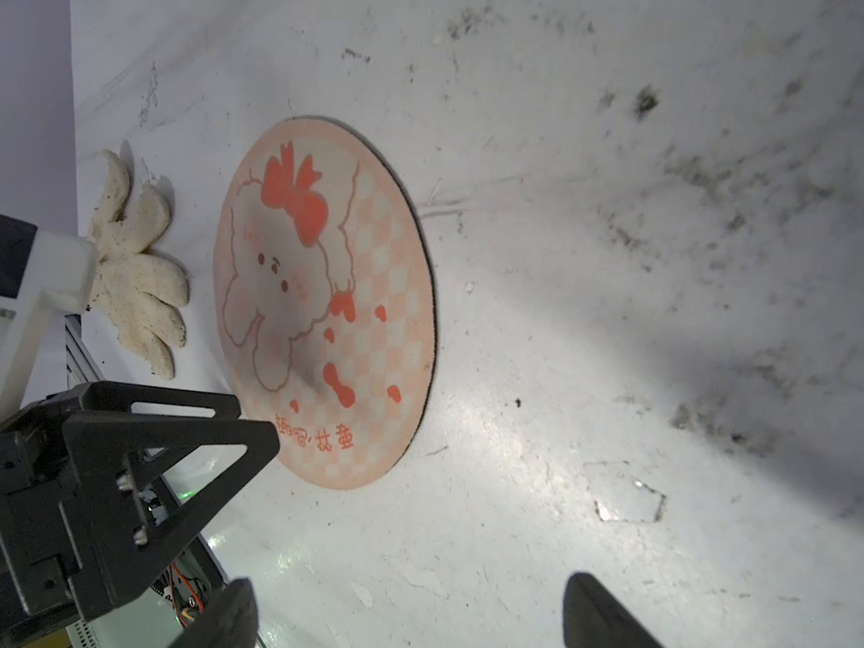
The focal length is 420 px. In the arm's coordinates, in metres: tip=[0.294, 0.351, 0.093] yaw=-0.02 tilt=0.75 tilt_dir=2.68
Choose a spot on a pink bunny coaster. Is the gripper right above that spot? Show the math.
Pink bunny coaster: pixel (324, 297)
Spot straight below the gripper: (542, 485)
Offset right in the picture ≈ -0.115 m
Offset up in the picture ≈ 0.063 m
Picture right, in the arm's axes = (cos(yaw), sin(yaw)) = (cos(-0.02), sin(-0.02)) = (1.000, -0.020)
Picture up, in the arm's axes = (-sin(yaw), cos(yaw)) = (0.020, 1.000)
Move = offset right · picture right + offset up · picture up = -0.115 · (1.000, -0.020) + 0.063 · (0.020, 1.000) = (-0.114, 0.065) m
Goal = tip + move = (0.294, 0.351) + (-0.114, 0.065) = (0.180, 0.416) m
Length of the move = √((-0.114)² + 0.065²) = 0.131 m
Lined up (within 0.02 m)? 0.131 ≥ 0.02, so no
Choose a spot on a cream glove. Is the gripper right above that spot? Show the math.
Cream glove: pixel (139, 284)
Spot straight below the gripper: (542, 485)
Offset right in the picture ≈ -0.342 m
Offset up in the picture ≈ 0.068 m
Picture right, in the arm's axes = (cos(yaw), sin(yaw)) = (cos(-0.02), sin(-0.02)) = (1.000, -0.020)
Picture up, in the arm's axes = (-sin(yaw), cos(yaw)) = (0.020, 1.000)
Move = offset right · picture right + offset up · picture up = -0.342 · (1.000, -0.020) + 0.068 · (0.020, 1.000) = (-0.341, 0.075) m
Goal = tip + move = (0.294, 0.351) + (-0.341, 0.075) = (-0.047, 0.426) m
Length of the move = √((-0.341)² + 0.075²) = 0.349 m
Lined up (within 0.02 m)? 0.349 ≥ 0.02, so no
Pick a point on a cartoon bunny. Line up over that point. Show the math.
Cartoon bunny: pixel (287, 212)
Spot straight below the gripper: (542, 485)
Offset right in the picture ≈ -0.141 m
Offset up in the picture ≈ 0.103 m
Picture right, in the arm's axes = (cos(yaw), sin(yaw)) = (cos(-0.02), sin(-0.02)) = (1.000, -0.020)
Picture up, in the arm's axes = (-sin(yaw), cos(yaw)) = (0.020, 1.000)
Move = offset right · picture right + offset up · picture up = -0.141 · (1.000, -0.020) + 0.103 · (0.020, 1.000) = (-0.139, 0.106) m
Goal = tip + move = (0.294, 0.351) + (-0.139, 0.106) = (0.155, 0.457) m
Length of the move = √((-0.139)² + 0.106²) = 0.175 m
Already lined up (within 0.02 m)? 0.175 ≥ 0.02, so no
